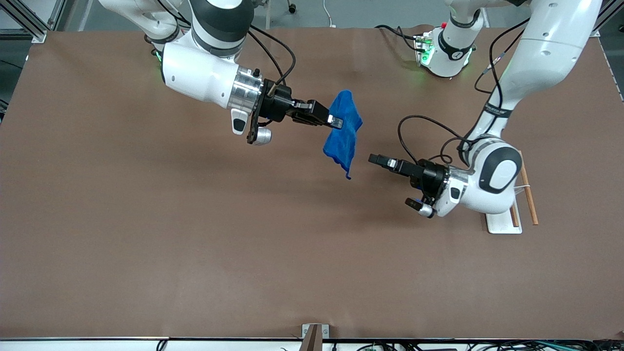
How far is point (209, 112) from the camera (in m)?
1.248
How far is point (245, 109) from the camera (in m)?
0.609
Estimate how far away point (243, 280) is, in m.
1.027
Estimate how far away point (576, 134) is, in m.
1.187
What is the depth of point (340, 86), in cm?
127.3
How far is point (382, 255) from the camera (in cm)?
104.5
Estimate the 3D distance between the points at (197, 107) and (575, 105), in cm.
147.7
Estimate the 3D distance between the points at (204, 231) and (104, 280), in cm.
34.7
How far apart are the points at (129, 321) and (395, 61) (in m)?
1.344
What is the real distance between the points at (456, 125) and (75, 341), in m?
1.476
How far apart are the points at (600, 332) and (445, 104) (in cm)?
87.1
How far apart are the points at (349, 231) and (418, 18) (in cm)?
211.7
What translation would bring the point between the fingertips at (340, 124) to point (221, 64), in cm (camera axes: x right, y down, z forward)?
-22.6, -9.0, -11.8
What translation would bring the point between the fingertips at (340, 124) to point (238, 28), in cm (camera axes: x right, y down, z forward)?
-18.5, -13.5, -16.1
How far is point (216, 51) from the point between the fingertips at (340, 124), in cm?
28.6
